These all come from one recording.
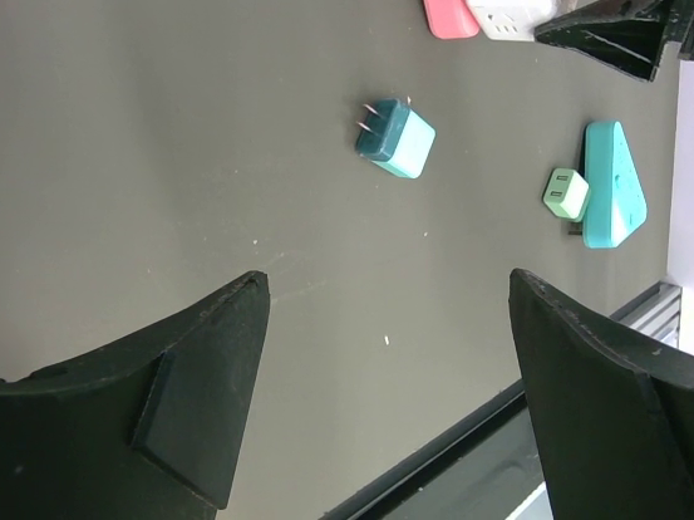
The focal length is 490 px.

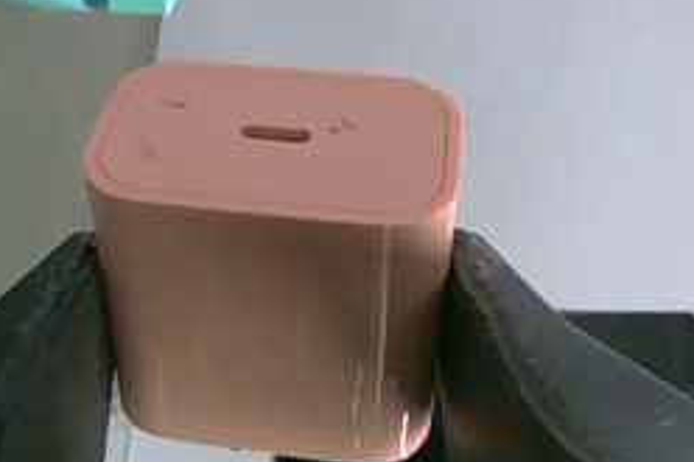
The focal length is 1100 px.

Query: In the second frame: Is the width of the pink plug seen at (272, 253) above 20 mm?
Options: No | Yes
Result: Yes
